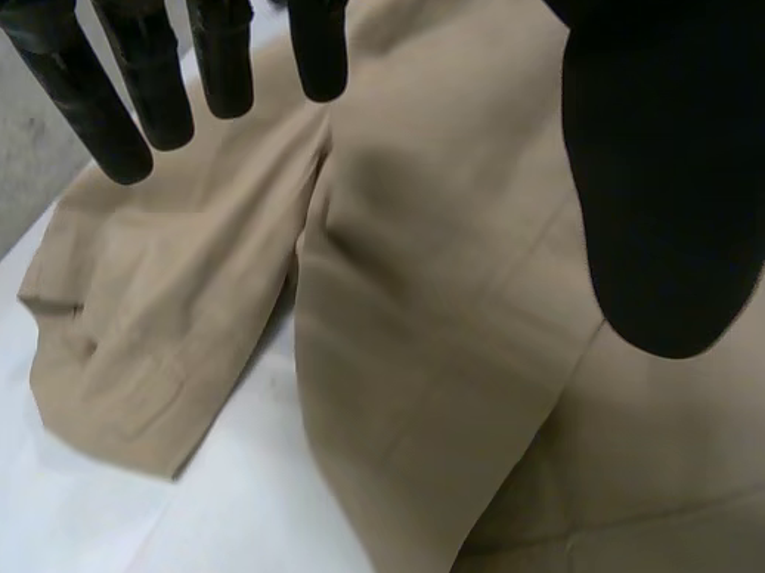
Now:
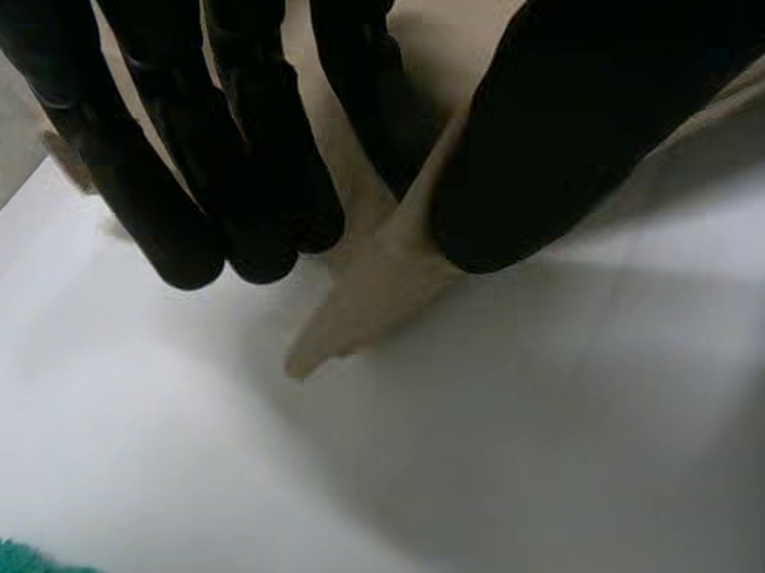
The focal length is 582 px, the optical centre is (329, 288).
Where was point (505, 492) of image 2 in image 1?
out of view
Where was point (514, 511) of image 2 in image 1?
out of view
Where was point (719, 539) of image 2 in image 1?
out of view
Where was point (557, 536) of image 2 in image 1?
out of view
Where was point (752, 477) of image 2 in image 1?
out of view
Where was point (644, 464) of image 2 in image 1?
out of view
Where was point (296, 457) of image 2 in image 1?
out of view
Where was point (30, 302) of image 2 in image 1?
out of view
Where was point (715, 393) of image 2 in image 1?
out of view
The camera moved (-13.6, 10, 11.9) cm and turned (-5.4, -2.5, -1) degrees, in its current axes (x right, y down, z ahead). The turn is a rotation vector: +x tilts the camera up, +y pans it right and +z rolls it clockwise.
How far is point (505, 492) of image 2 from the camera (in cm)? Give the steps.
Match in image 1: out of view, so can't triangulate
Depth by eye ≈ 10.4 cm
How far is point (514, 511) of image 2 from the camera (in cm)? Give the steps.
Match in image 1: out of view, so can't triangulate
Depth by eye ≈ 10.1 cm
